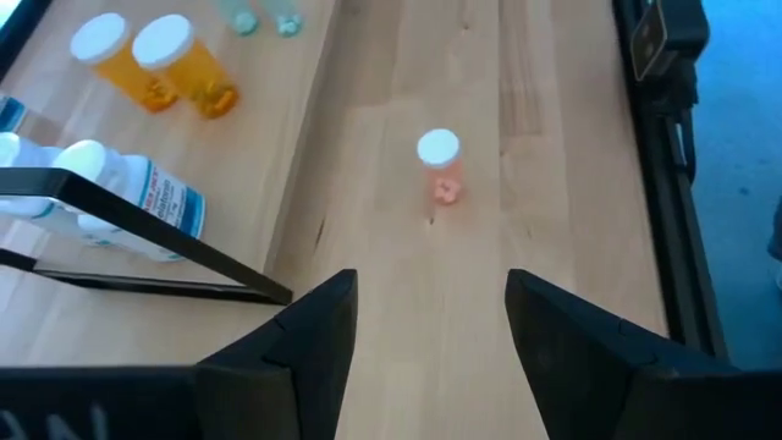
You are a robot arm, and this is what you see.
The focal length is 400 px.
(1) If a horizontal line sweeps down the photo from its top edge, which would it touch first, the white bottle near (126,175) or the white cap near (164,40)?
Solution: the white cap
(2) Tap the small pink bottle near (438,152) on its side nearest the white bottle near (126,175). Does it scoot left or right as the camera sees it?
Solution: right
(3) If a pan meant to centre the white bottle near (126,175) went the wrong way, which edge of the view would the white bottle near (126,175) drift toward, left or right?
Solution: left
(4) Mirror this picture across its horizontal midline: is the white cap near (164,40) now right or left of centre?
Solution: left
(5) Reading the picture like a line of English text, which of the white cap near (164,40) or the small pink bottle near (438,152) would you reach last?
Solution: the small pink bottle
